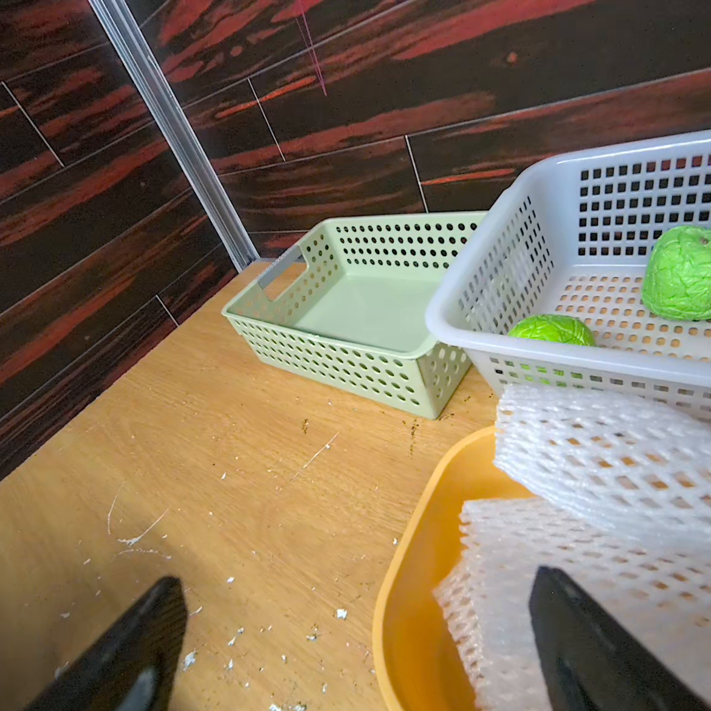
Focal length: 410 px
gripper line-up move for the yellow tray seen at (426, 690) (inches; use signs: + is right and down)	[1, 5]
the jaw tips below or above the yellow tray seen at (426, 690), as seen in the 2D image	above
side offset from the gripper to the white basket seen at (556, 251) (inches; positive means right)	8
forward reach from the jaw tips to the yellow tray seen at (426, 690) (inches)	2
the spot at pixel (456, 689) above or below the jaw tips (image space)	below
